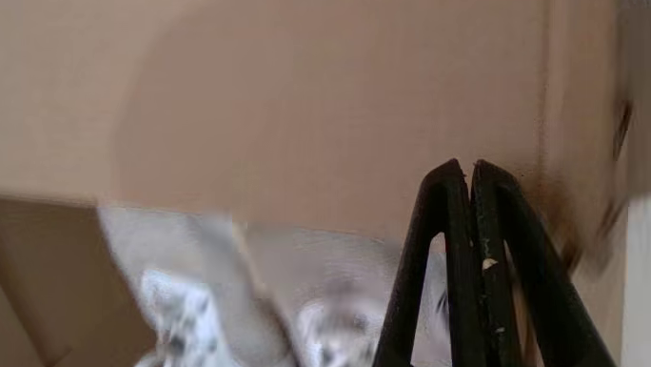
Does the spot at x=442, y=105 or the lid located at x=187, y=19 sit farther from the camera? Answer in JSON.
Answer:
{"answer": "lid located at x=187, y=19"}
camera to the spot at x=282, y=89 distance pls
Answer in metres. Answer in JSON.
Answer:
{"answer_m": 0.189}
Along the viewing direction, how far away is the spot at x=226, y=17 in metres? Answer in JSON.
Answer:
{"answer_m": 0.192}
